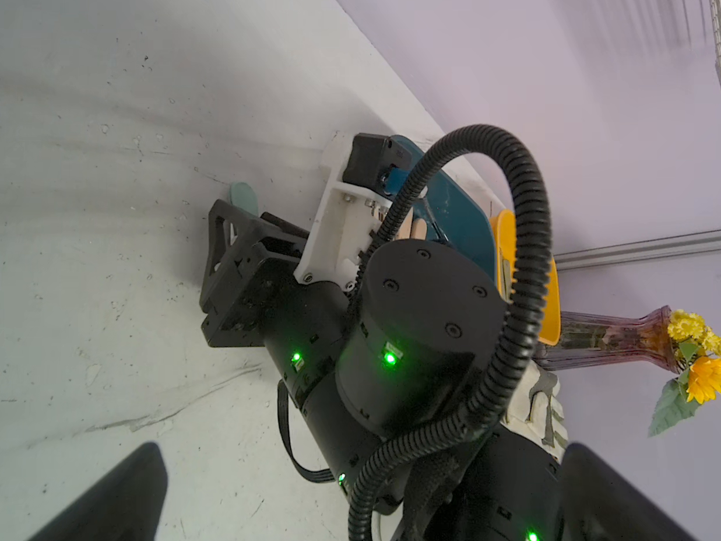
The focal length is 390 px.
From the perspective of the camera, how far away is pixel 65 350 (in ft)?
0.742

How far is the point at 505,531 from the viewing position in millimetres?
141

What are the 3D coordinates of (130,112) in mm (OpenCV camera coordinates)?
(-156, -101, 263)

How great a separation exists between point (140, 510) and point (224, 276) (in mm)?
144

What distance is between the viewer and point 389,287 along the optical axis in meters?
0.139

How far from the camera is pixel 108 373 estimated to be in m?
0.240

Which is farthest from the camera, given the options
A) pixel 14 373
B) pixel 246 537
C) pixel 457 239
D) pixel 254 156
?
pixel 457 239

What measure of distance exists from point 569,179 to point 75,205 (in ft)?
2.279

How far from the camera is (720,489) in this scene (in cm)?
63.3

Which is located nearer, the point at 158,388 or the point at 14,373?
the point at 14,373

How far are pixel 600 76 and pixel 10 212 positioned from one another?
23.77 inches

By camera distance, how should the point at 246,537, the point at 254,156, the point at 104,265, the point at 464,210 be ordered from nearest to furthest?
1. the point at 104,265
2. the point at 246,537
3. the point at 254,156
4. the point at 464,210

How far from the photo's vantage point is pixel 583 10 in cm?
41.8

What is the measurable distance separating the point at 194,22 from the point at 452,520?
0.354 m

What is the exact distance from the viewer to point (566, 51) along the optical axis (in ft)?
1.520

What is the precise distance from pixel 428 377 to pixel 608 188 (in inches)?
27.53

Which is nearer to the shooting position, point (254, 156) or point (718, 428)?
point (254, 156)

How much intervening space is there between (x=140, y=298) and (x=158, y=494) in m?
0.189

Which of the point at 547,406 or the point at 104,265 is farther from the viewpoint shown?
the point at 547,406

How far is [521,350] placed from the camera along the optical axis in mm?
105

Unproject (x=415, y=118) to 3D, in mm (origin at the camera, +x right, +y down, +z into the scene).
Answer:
(76, -199, 534)

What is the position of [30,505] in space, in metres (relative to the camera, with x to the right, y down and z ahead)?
(-0.167, 0.111, 0.211)

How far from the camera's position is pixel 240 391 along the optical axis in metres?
0.301
